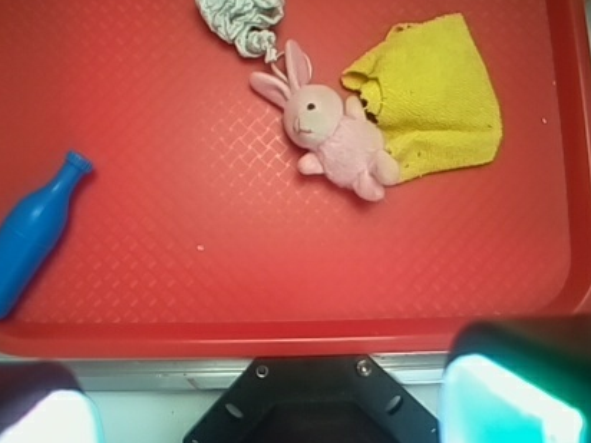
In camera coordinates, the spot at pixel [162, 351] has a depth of 0.267 m.
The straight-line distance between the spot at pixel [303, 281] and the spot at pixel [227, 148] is 0.095 m.
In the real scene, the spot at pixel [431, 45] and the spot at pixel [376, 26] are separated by 0.042 m, point to point.
